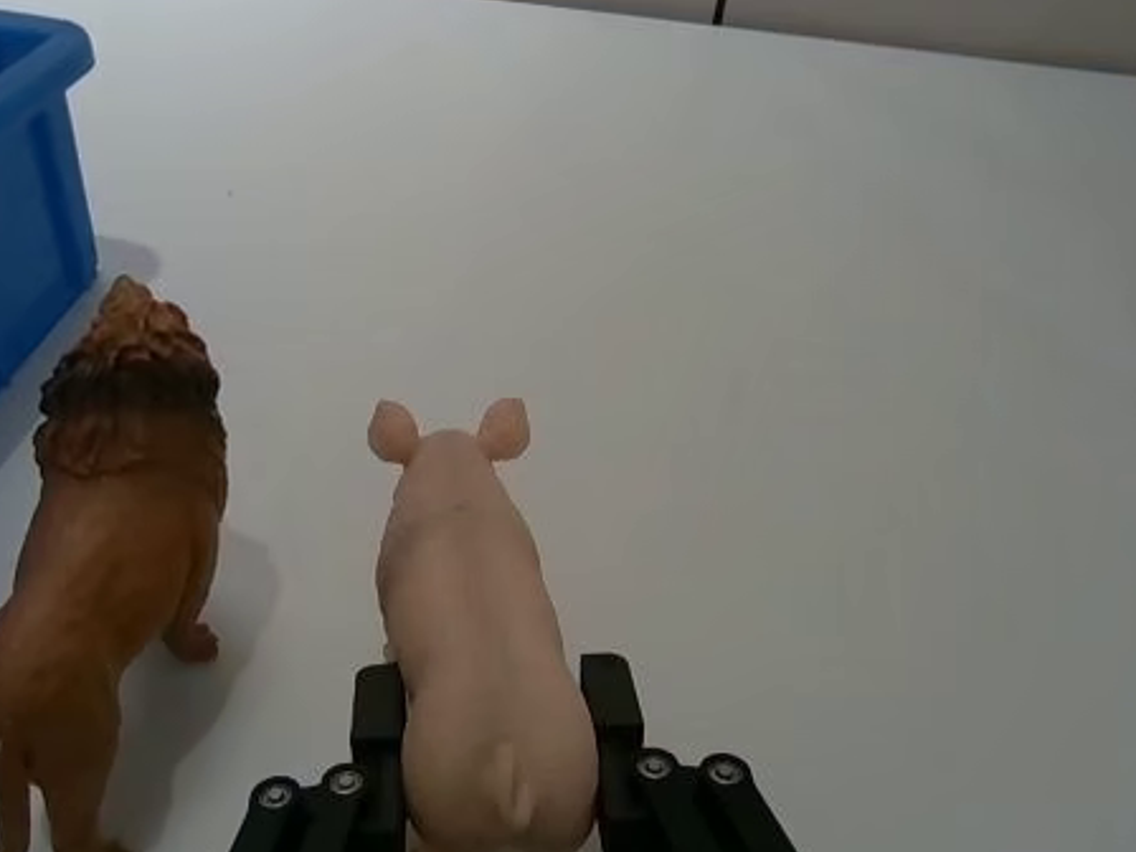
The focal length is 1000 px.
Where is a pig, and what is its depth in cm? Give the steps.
Position in the image: (465, 594)
Edge pixels: (388, 654), (559, 629)
Size in the image = √((559 − 388)² + (654 − 629)²) = 173 px
Real size ≈ 2.8 cm
Depth = focal length × real size / size in the image = 1000 × 2.8 / 173 = 16.2 cm
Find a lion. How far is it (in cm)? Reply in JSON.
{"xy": [128, 566], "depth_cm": 16.4}
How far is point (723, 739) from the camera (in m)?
0.199
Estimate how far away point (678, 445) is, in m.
0.264
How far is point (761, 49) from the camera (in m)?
0.467
